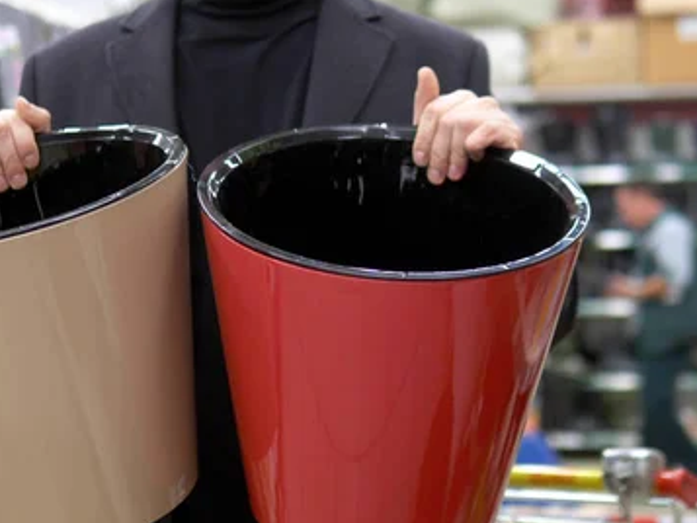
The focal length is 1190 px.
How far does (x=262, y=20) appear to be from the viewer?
4.07 ft

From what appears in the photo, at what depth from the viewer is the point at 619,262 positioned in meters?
7.44

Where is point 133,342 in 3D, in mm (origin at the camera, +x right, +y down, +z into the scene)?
(-140, 53, 787)

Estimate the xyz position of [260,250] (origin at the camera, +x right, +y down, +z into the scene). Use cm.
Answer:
(-5, -1, 73)

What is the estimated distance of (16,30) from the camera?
3.60 meters

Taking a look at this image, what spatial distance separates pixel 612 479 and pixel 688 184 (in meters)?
6.01

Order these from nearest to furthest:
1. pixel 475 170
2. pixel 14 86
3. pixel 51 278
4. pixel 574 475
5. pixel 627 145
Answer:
pixel 51 278
pixel 475 170
pixel 574 475
pixel 14 86
pixel 627 145

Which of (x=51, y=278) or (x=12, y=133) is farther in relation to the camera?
(x=12, y=133)

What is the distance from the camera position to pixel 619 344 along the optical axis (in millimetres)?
7427

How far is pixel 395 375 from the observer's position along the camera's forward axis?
2.40 ft

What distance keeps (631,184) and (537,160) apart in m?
6.69

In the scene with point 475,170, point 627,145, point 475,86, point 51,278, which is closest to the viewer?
point 51,278

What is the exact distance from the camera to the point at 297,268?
72cm

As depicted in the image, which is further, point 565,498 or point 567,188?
point 565,498

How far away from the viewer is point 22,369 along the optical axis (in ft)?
2.46

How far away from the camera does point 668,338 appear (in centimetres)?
654

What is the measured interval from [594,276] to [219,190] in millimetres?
6746

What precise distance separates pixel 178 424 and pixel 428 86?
35 cm

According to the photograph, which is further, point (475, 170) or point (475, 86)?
point (475, 86)

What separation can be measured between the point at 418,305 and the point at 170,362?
212 millimetres

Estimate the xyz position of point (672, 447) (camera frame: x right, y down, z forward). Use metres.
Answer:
(1.71, 0.99, 6.25)

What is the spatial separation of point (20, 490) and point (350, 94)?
543 millimetres

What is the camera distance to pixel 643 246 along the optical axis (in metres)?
6.63
